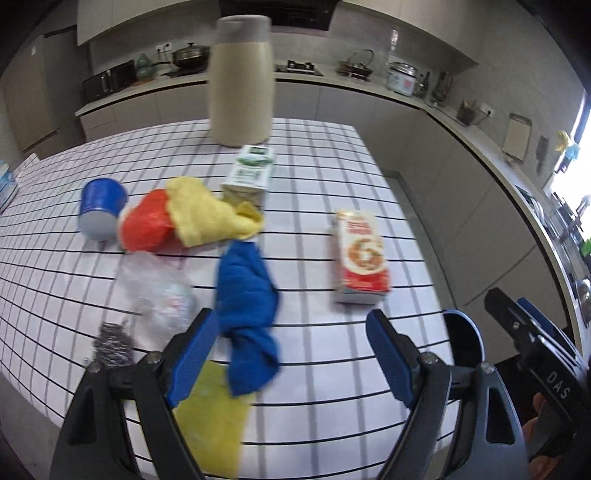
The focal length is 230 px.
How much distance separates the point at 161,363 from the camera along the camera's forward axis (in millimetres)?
68

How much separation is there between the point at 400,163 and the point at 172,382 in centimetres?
222.4

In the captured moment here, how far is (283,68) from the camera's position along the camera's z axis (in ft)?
4.16

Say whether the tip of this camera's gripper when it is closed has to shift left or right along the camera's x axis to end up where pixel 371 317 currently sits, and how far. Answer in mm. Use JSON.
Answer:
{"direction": "right", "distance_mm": 43}

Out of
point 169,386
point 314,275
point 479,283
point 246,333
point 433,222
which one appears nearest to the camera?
point 169,386

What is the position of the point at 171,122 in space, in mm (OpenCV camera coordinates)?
(-915, -1013, 1380)

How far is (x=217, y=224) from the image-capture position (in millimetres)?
242

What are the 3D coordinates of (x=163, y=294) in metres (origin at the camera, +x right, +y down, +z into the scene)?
(-0.106, 0.036, 0.167)

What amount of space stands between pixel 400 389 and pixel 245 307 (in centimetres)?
13.6

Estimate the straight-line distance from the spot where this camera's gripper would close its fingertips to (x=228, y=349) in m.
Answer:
0.10

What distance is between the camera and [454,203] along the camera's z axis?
1.20m

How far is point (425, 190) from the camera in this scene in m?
1.51

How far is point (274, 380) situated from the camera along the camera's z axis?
17.9 centimetres

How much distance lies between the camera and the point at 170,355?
7.4cm

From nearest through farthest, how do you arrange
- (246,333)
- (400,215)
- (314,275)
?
(246,333), (314,275), (400,215)

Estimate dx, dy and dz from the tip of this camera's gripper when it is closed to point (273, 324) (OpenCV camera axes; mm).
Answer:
(-14, 36, 81)

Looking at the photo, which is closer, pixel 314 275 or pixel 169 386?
pixel 169 386

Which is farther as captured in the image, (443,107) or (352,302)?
(443,107)

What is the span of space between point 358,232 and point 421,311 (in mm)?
124

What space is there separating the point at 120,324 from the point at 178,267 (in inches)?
3.83

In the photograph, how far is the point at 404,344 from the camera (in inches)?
3.18

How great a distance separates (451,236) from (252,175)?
1525mm

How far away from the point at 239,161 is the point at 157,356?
27.3 centimetres

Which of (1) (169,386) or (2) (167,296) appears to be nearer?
(1) (169,386)

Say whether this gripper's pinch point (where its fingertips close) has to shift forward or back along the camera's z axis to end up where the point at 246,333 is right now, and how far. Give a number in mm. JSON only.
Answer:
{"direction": "forward", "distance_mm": 35}

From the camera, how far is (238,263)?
0.693 ft

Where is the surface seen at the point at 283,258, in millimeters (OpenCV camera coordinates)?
(-6, 8, 258)
